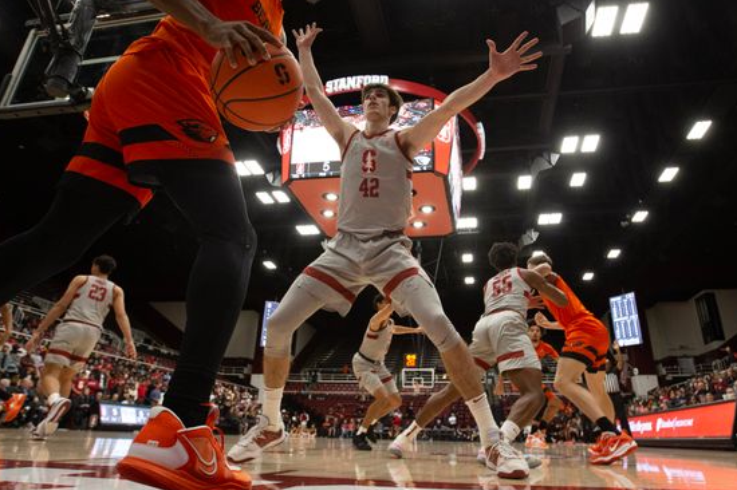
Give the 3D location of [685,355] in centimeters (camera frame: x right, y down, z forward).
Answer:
(1470, 508, 2281)

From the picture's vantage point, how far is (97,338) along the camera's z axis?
5.12 m

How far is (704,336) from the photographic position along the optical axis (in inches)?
885

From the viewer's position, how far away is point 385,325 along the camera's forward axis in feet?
19.4

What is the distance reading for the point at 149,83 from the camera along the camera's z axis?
1454mm

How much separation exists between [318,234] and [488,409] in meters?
14.5

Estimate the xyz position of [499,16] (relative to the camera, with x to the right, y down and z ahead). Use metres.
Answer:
(1.97, -3.43, 7.23)

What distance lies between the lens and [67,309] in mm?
5174

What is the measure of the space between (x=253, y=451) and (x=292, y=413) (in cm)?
2247

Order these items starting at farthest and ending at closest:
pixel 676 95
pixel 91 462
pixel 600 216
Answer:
pixel 600 216 → pixel 676 95 → pixel 91 462

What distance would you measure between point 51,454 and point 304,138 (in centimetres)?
479

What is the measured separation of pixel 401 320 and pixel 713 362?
12.7m

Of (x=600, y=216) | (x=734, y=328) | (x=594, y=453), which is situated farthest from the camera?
(x=734, y=328)

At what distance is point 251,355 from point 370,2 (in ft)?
77.5

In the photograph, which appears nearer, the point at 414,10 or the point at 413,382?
the point at 414,10

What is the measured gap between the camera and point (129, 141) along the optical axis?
142cm

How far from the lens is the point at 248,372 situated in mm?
26036

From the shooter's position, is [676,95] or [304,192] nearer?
[304,192]

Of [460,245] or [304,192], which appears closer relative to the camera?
[304,192]

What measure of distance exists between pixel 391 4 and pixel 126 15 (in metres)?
3.93

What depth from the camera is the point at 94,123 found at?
5.13 ft

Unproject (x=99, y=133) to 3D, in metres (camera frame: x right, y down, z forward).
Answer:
(-0.82, -0.35, 1.56)

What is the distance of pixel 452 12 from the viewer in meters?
7.27
